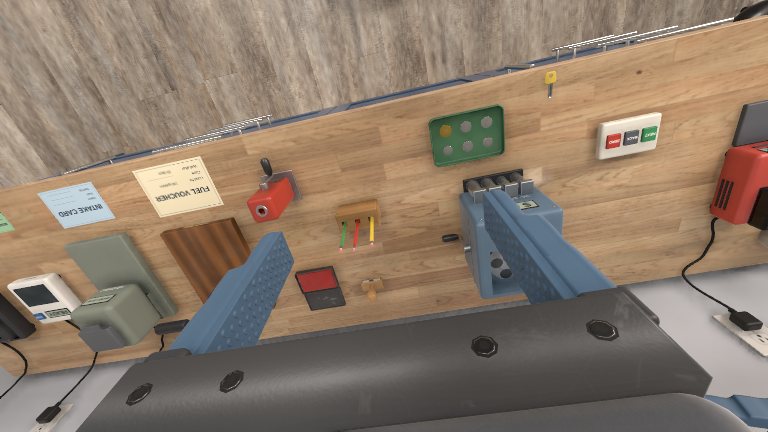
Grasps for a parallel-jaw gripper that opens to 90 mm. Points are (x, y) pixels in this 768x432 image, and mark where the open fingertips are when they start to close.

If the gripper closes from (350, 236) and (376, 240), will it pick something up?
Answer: Yes

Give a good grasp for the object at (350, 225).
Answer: [[335, 245], [360, 235]]

